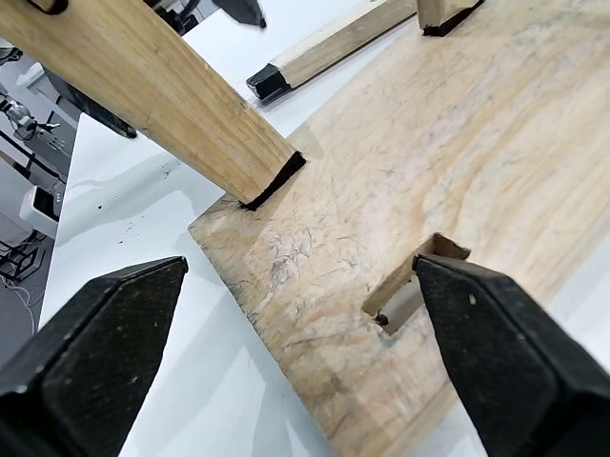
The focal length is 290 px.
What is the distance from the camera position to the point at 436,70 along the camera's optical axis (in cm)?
15.4

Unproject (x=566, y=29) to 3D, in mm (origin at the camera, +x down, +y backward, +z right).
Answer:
(-99, -128, 121)

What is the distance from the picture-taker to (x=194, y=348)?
144mm

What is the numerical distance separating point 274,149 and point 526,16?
0.145 metres

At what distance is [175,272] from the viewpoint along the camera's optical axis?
0.092 meters

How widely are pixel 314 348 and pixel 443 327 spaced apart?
0.046 metres

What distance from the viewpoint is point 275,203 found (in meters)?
0.155

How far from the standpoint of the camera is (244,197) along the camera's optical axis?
0.153 meters

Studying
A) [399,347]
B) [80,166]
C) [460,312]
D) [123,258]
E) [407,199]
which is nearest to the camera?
[460,312]

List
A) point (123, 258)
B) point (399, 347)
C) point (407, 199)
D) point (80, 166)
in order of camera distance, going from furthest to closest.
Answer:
point (80, 166) > point (123, 258) > point (407, 199) > point (399, 347)

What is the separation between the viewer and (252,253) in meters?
0.142

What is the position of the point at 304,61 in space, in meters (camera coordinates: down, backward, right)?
(-0.150, -0.235, 0.002)

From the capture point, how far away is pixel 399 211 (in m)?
0.118

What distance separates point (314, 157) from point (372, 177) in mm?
41

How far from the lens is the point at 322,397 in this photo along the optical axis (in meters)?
0.095

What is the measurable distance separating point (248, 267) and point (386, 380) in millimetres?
78

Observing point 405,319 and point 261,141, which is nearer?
point 405,319

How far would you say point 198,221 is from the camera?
175 mm

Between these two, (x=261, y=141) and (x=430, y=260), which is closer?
(x=430, y=260)

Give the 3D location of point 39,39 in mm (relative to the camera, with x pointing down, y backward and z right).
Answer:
(-71, -97, -91)

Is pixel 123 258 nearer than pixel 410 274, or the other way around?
pixel 410 274

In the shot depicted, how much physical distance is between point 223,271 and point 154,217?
4.66 inches

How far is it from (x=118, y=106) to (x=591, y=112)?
0.595 feet
